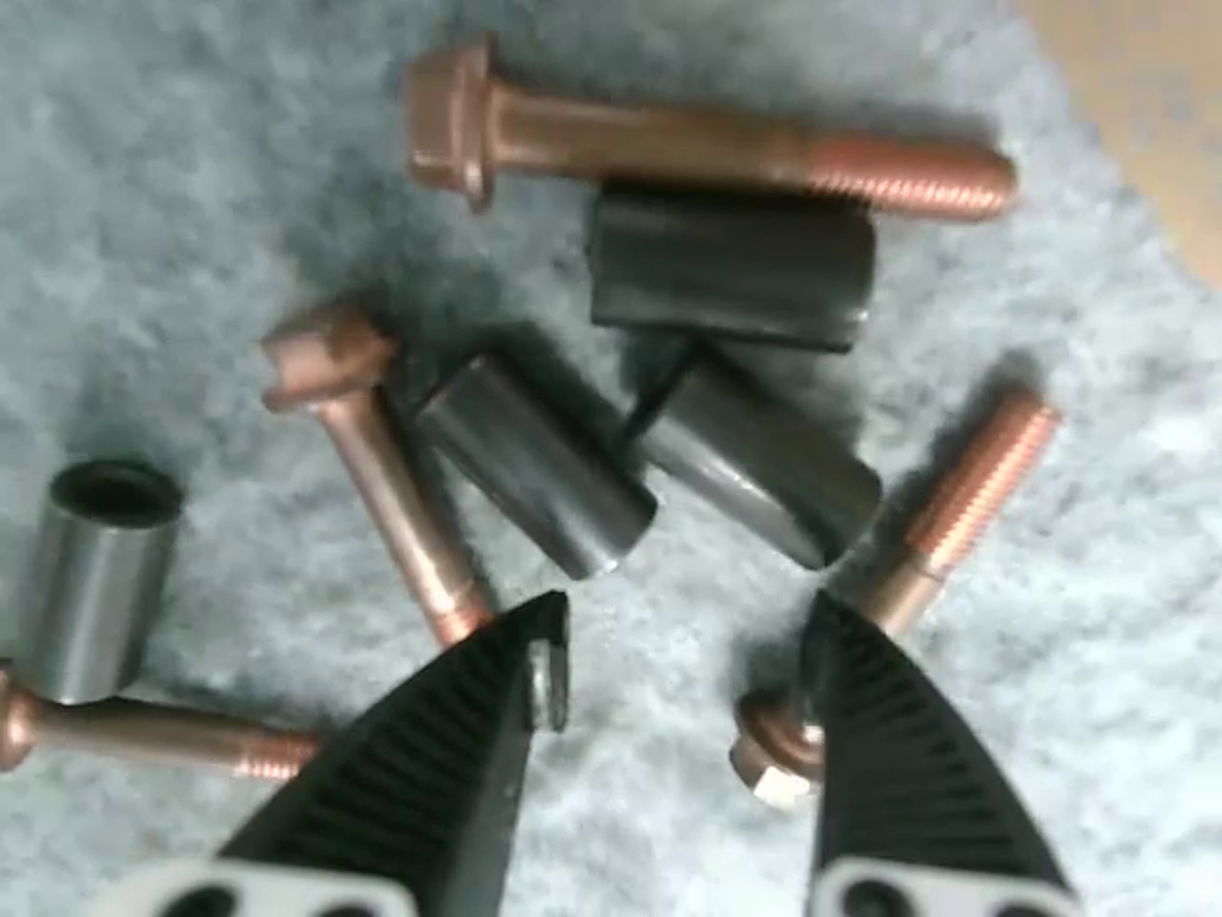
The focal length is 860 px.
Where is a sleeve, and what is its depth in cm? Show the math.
Position in the image: (535, 463)
Opposite edges: (447, 380), (629, 552)
Apparent size = √((629 − 447)² + (552 − 380)²) = 250 px
Physical size ≈ 3.4 cm
Depth = focal length × physical size ÷ apparent size = 860 × 3.4 ÷ 250 = 11.7 cm
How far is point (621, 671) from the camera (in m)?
0.146
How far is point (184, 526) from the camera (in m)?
0.137
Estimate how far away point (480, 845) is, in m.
0.090
